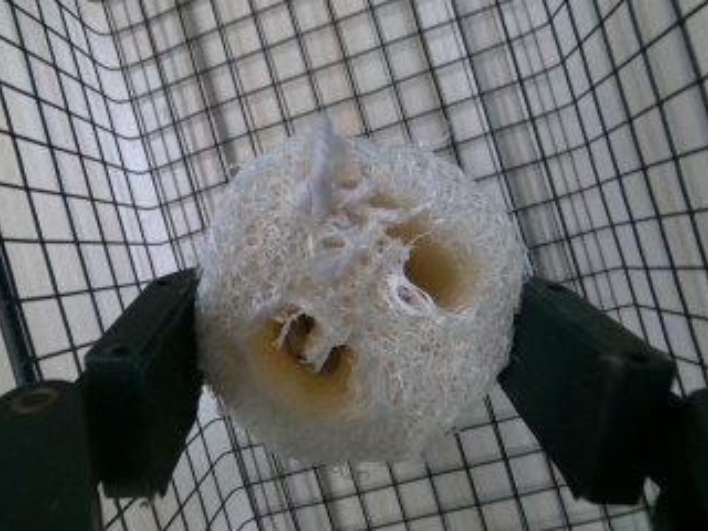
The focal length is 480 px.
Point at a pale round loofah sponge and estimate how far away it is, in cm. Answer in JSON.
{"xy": [366, 268], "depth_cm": 6.9}
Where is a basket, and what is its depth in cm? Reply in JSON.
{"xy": [594, 102], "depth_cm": 15.0}
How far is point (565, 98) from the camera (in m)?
0.154
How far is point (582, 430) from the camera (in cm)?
7.0
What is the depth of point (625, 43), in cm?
15.0
